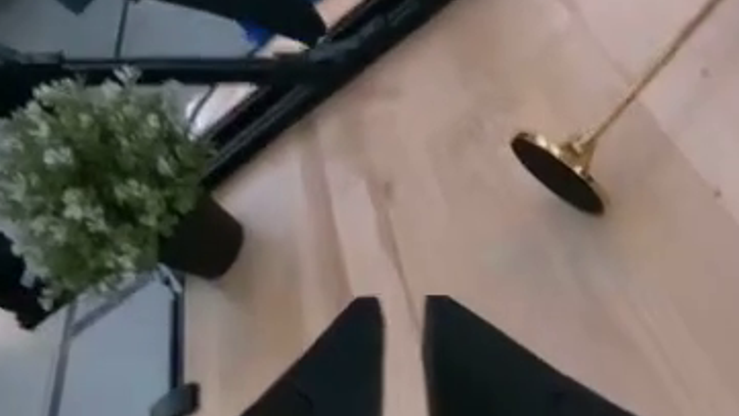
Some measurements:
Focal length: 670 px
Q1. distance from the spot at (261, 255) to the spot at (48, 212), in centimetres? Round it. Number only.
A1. 19

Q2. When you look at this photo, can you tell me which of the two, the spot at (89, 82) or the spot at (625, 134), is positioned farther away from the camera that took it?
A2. spot at (89, 82)

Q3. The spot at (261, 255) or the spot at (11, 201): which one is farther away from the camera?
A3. spot at (261, 255)

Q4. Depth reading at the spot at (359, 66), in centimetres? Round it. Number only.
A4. 63

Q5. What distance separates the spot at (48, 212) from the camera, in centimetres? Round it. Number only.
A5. 48

